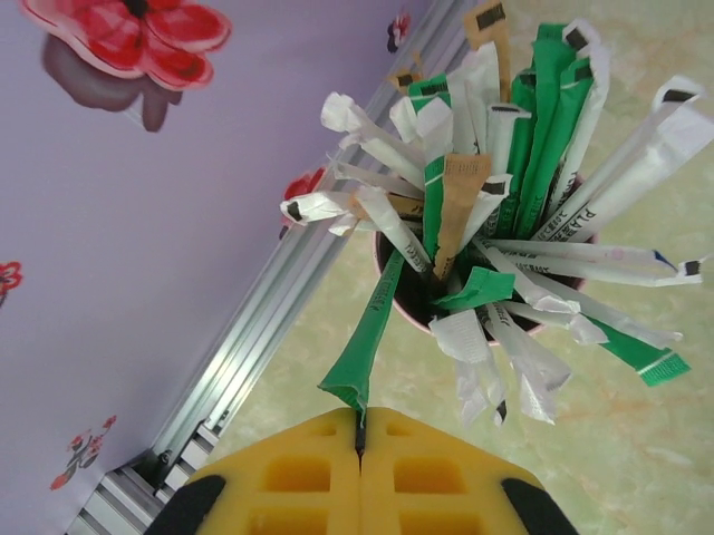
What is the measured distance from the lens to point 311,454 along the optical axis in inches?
2.75

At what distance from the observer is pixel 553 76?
0.153m

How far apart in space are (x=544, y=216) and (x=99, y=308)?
268 mm

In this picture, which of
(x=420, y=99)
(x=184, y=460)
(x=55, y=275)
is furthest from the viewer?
(x=184, y=460)

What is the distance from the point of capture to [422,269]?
19.0cm

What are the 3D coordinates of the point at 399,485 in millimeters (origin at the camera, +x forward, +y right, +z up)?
(67, 7, -34)

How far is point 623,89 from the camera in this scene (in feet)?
1.147

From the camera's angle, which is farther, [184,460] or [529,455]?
[184,460]

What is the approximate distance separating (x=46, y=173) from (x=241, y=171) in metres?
0.142

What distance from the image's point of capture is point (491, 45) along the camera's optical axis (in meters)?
0.158

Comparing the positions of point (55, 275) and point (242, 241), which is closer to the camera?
point (55, 275)

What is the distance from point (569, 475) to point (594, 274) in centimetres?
22.9

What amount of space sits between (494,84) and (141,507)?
45.7 centimetres

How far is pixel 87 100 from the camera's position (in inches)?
7.45

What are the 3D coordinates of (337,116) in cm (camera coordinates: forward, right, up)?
(17.2, -0.8, 5.9)

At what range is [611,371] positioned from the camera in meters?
0.335

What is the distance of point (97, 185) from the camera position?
21.9cm
